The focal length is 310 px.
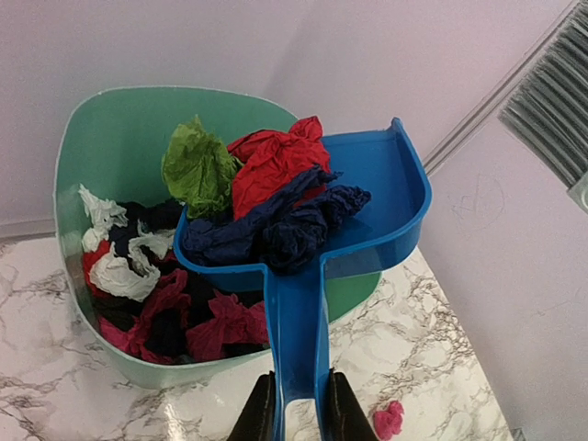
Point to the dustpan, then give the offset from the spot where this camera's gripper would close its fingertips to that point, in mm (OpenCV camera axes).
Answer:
(386, 185), offset (43, -74, 59)

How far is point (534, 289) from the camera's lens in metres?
0.540

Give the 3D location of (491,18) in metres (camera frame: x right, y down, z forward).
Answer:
(0.317, -0.342, 0.363)

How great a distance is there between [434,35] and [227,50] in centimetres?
30.3

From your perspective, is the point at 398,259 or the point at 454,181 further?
the point at 454,181

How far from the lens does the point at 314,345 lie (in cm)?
9.1

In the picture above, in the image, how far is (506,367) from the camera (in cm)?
58.1

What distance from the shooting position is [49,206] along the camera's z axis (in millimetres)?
329

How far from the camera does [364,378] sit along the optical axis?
449mm

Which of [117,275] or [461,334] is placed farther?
[461,334]

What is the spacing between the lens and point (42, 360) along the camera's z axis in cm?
25.2

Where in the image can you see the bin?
(92, 118)

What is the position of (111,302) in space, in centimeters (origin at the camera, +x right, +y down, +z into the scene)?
(-15.7, 6.3, 22.1)

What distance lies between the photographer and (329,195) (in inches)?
5.34

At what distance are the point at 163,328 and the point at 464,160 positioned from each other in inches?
27.92

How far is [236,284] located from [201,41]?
0.875 feet

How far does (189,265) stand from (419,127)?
582 millimetres

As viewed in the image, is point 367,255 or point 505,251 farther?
point 505,251

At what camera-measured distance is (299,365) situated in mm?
88
